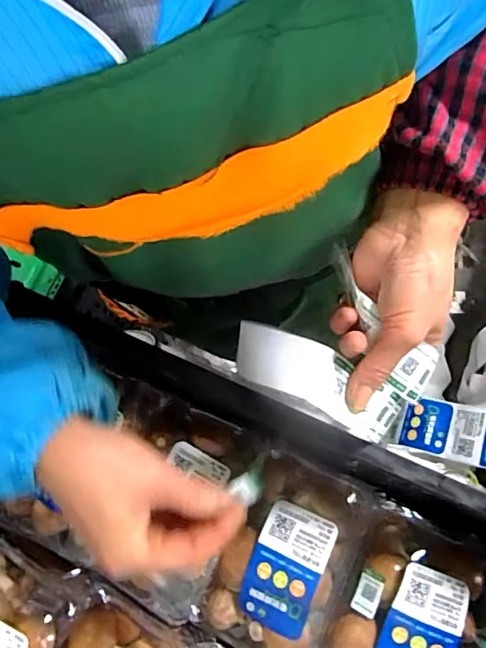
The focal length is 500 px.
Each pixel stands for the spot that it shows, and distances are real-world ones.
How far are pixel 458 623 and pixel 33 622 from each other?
35.2 centimetres

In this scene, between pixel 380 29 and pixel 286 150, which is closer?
pixel 380 29

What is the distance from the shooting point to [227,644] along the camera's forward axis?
43.0 centimetres

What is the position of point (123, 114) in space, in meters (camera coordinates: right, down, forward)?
(-0.045, -0.080, 0.198)

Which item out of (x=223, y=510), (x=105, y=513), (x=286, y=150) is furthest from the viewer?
(x=223, y=510)

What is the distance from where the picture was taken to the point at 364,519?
454 mm

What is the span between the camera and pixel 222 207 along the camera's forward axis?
0.797ft

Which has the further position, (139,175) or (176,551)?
(176,551)

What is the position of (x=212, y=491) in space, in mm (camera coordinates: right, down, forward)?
(-20, 109, 328)

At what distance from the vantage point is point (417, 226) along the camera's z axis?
0.302m

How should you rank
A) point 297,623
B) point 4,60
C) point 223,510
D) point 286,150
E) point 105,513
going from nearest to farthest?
1. point 4,60
2. point 286,150
3. point 105,513
4. point 223,510
5. point 297,623

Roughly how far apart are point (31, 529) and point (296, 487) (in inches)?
9.82

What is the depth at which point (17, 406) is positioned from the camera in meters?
0.285

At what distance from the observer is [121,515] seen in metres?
0.290

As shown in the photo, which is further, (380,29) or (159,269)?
(159,269)

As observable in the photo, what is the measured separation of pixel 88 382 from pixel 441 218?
0.238m

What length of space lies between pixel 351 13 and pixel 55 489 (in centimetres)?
27.2

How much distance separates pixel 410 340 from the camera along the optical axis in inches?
12.03

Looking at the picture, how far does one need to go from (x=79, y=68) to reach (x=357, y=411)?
246mm

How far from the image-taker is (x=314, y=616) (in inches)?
16.06

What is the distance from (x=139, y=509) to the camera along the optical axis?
30.2 cm

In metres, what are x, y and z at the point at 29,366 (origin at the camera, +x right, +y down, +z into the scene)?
(-0.122, 0.025, 0.300)

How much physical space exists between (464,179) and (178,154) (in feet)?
0.572
